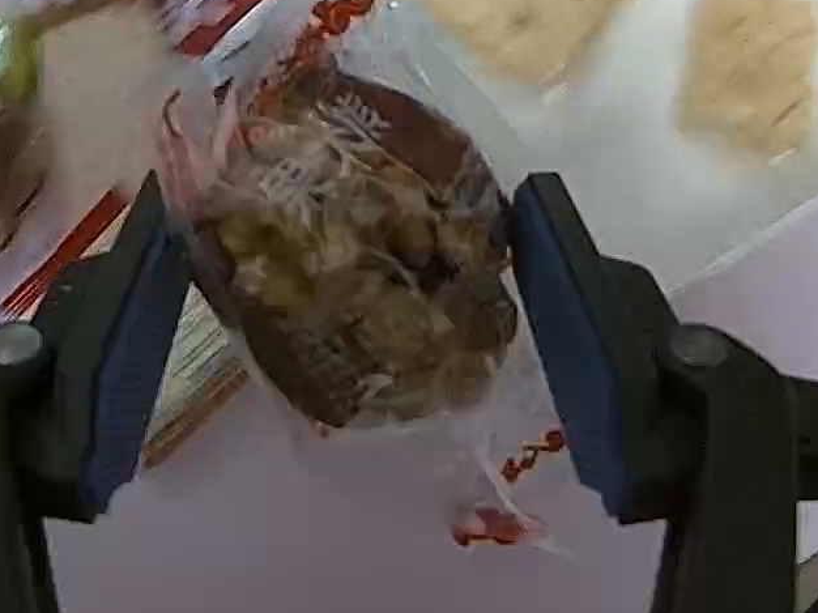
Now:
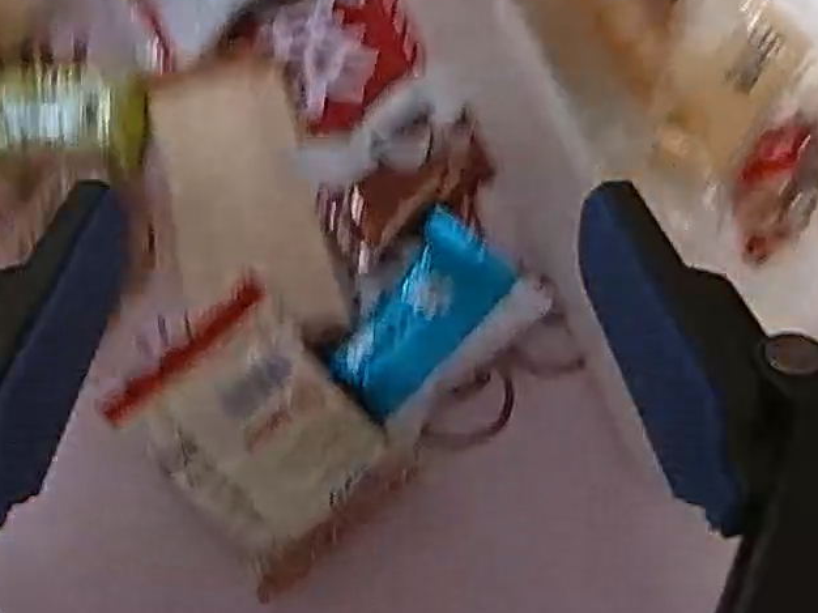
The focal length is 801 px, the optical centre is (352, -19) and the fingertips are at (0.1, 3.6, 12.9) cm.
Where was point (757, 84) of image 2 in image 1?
out of view
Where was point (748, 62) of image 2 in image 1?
out of view
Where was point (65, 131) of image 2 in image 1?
out of view
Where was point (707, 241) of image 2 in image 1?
[548, 137]
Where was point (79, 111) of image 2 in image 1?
out of view
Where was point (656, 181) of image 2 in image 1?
[498, 81]
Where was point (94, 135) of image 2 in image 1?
out of view
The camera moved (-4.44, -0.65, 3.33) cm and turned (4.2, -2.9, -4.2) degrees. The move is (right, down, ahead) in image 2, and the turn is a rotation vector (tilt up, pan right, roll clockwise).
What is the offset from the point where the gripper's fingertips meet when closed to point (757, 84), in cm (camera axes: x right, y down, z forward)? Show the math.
Same point in image 1: out of view, so can't triangulate
Depth ≈ 29.2 cm
Right of the camera ≈ 16.3 cm
Down from the camera ≈ 4.2 cm
From the fingertips = (right, down, depth) - fingertips = (16.3, 4.2, 29.2) - (0.1, 3.6, 12.9) = (16.2, 0.6, 16.3) cm
Between the fingers? no
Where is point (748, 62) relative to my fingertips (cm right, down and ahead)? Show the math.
Same point in image 1: out of view, so can't triangulate
Depth ≈ 29.6 cm
Right of the camera ≈ 16.1 cm
Down from the camera ≈ 3.3 cm
From the fingertips = (right, down, depth) - fingertips = (16.1, 3.3, 29.6) - (0.1, 3.6, 12.9) = (16.0, -0.3, 16.7) cm
Between the fingers? no
